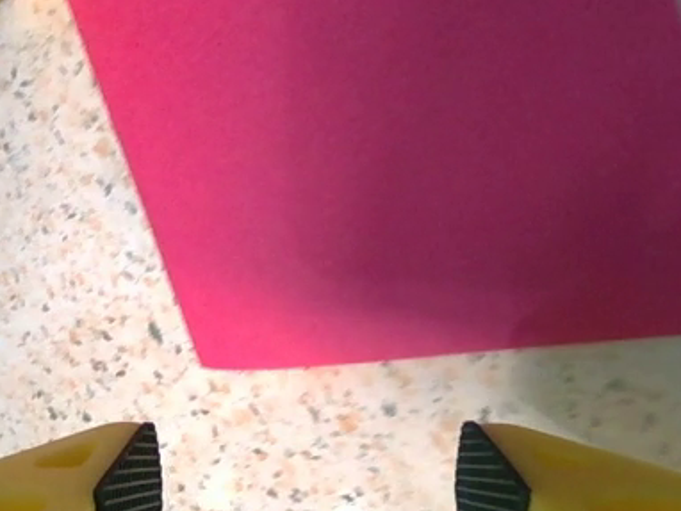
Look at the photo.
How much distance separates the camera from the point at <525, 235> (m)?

0.094 m.

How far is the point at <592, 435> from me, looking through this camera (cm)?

10.0 cm.

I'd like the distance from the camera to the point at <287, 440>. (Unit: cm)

13.8 cm.

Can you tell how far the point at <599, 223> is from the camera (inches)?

3.5 in.

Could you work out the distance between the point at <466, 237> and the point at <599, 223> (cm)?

1.8 cm.

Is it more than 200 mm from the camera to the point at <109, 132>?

No.

